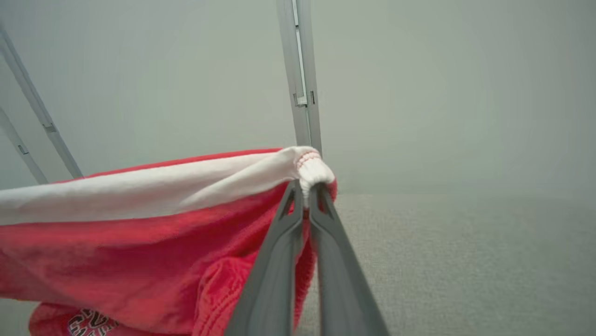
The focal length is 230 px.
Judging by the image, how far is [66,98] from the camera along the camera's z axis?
2.629 ft

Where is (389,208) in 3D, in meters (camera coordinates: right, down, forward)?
(0.141, 0.063, 0.357)

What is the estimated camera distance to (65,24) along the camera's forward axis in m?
0.675

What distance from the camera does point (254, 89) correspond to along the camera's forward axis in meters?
0.640

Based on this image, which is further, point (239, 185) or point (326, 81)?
point (326, 81)

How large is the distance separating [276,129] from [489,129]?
21.61 inches

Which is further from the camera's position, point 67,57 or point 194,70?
point 67,57

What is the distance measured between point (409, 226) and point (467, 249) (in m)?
0.069

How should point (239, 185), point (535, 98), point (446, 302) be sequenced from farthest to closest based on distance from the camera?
point (535, 98)
point (446, 302)
point (239, 185)

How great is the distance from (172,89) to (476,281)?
0.812 meters

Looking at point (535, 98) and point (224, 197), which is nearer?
point (224, 197)

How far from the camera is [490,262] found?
9.66 inches

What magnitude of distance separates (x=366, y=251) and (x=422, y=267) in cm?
6.1

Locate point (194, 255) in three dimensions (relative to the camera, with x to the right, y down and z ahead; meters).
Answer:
(-0.062, 0.053, 0.138)

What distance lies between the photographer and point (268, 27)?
56.5cm

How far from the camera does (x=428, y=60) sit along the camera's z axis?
1.731 ft

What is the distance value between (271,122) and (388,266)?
1.679 ft

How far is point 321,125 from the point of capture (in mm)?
656

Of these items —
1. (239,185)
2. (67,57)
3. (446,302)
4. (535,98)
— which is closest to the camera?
(239,185)

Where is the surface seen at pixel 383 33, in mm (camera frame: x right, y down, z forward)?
(198, -307, 525)

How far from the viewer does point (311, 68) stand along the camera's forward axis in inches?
23.31

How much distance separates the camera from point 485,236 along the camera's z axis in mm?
281

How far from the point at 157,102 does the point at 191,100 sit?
12.8 cm
